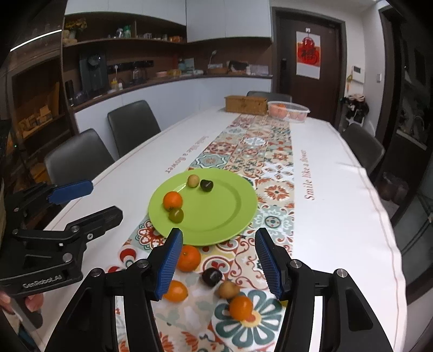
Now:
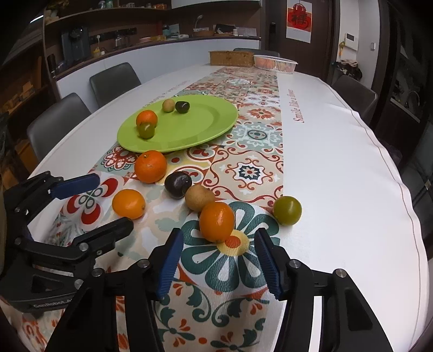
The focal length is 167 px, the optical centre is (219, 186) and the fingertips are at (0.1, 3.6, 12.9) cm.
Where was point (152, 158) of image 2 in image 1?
[190, 256]
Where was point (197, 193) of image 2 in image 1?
[229, 288]
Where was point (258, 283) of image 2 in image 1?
[265, 342]
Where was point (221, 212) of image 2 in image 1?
[245, 303]
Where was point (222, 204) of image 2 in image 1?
[246, 297]
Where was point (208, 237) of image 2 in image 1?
[234, 317]
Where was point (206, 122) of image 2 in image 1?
[229, 207]
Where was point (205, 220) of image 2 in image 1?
[234, 309]
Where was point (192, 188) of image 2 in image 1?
[225, 284]
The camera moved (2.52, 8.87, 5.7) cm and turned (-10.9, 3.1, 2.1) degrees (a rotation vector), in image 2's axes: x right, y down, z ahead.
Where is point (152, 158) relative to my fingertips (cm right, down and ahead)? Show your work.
Same point in image 1: (190, 256)
Lens distortion: too large to triangulate
Estimated depth ~ 17.6 cm
Right of the camera ~ -7.5 cm
Down from the camera ~ -3.1 cm
Offset = (right, down, depth) - fingertips = (-7.5, -3.1, 17.6) - (0.1, 3.6, 12.9) = (-7.6, -6.7, 4.7) cm
Between the fingers? no
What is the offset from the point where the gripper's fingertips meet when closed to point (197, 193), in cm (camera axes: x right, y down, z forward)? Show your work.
Same point in image 1: (229, 288)
Lens distortion: too large to triangulate
Estimated depth ~ 15.1 cm
Right of the camera = (x - centre x) * depth / focal length = (197 - 219) * 15.1 / 167 = -2.0 cm
Down from the camera = (y - centre y) * depth / focal length = (193 - 186) * 15.1 / 167 = 0.6 cm
Offset = (right, down, depth) - fingertips = (-2.0, 0.6, 15.1) - (0.1, 3.6, 12.9) = (-2.1, -3.0, 2.2) cm
Between the fingers? no
